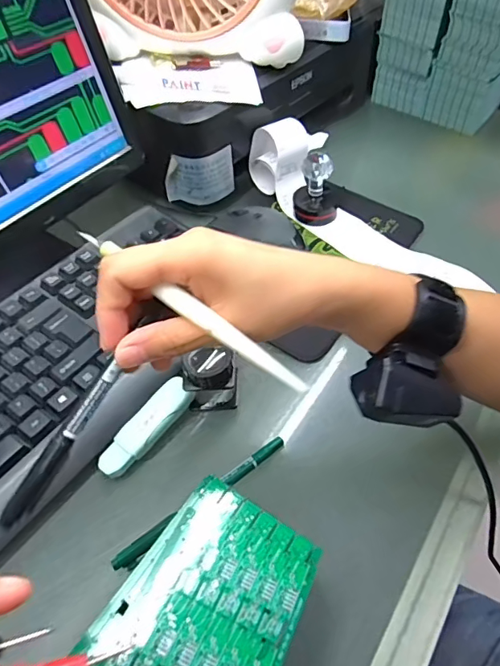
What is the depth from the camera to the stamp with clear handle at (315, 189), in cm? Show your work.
Opposite edges: (311, 150), (316, 226)
Physical span across the view ≈ 8.7 cm
Span in pixels = √((316 − 311)² + (226 − 150)²) = 76 px
Focal length ≈ 470 px
Depth = focal length × physical span / span in pixels = 470 × 8.7 / 76 = 53.8 cm
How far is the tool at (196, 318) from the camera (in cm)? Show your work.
Opposite edges: (78, 232), (306, 388)
Physical span across the view ≈ 14.1 cm
Span in pixels = √((306 − 78)² + (388 − 232)²) = 276 px
Depth = focal length × physical span / span in pixels = 470 × 14.1 / 276 = 24.0 cm
